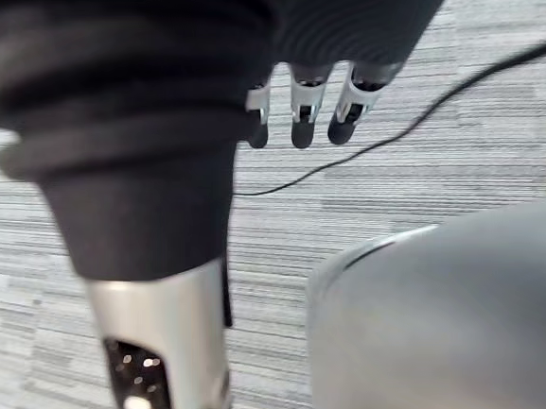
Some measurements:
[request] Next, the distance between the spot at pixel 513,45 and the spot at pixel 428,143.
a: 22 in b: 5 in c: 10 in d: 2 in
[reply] c
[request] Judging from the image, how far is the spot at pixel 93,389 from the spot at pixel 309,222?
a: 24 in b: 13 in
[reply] a
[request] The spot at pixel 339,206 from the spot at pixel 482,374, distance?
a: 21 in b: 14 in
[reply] a
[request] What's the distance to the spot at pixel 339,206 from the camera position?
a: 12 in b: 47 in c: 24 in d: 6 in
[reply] c
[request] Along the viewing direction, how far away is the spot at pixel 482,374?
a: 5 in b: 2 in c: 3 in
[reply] c
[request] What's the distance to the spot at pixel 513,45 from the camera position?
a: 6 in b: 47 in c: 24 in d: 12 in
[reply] c
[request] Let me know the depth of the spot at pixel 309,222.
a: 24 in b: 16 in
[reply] a
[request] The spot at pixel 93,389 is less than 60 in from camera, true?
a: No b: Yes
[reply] b
